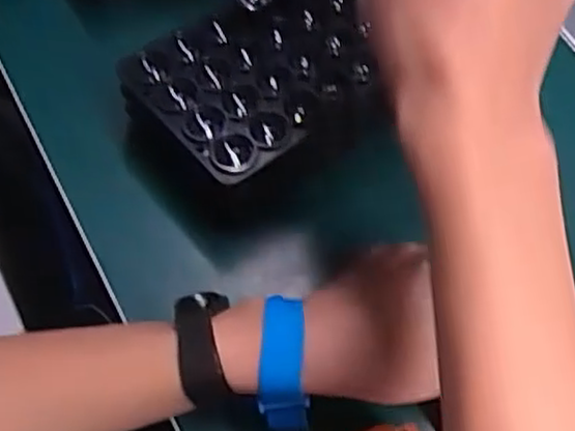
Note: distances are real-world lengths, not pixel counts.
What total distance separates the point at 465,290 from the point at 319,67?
21.6cm

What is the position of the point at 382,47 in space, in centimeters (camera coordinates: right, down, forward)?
(3.4, -6.0, 26.6)

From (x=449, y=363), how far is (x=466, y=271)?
3.1cm

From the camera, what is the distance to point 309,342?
0.340 metres

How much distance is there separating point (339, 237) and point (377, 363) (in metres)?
0.125

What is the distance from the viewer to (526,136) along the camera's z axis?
25.2 cm

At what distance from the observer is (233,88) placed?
414mm

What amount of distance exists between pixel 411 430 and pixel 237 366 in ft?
0.286

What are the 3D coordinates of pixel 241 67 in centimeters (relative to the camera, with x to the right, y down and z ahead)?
(-2.4, -8.1, 41.7)

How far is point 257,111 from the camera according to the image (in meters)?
0.405

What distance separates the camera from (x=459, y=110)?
0.809 feet

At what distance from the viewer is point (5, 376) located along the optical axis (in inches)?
14.08

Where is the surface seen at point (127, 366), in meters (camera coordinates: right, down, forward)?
(-0.072, 0.069, 0.347)

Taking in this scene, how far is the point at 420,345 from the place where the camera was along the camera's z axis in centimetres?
33.5

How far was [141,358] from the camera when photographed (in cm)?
34.7

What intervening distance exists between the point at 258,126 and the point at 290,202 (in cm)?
5.4

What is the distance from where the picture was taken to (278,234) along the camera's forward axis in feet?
1.478
